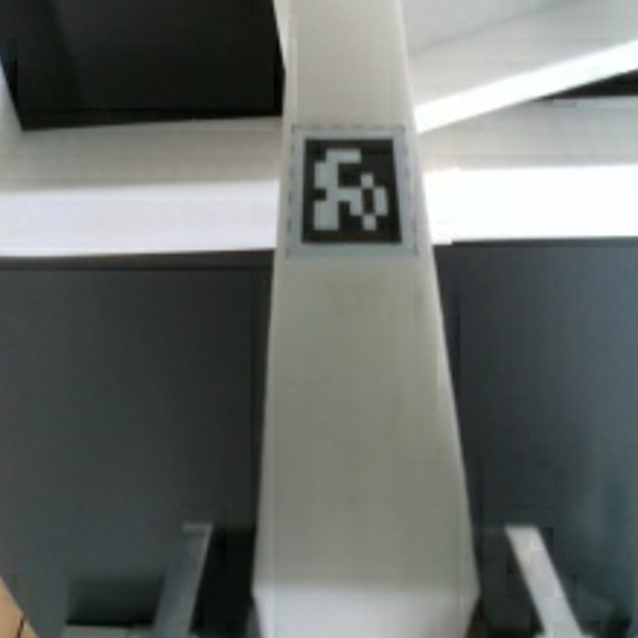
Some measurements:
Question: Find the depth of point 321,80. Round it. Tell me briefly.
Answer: Somewhere near 4in.

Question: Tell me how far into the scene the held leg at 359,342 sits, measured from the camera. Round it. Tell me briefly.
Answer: 3in, roughly.

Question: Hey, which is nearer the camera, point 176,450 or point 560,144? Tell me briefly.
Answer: Point 560,144 is closer.

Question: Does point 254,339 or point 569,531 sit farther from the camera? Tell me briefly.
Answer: Looks like point 569,531.

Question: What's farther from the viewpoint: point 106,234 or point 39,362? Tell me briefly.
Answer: Point 39,362 lies farther out.

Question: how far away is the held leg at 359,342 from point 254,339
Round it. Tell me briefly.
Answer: 8in

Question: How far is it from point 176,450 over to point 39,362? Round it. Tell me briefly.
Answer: Looks like 3in.

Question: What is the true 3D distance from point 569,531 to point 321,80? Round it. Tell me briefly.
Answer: Around 12in.

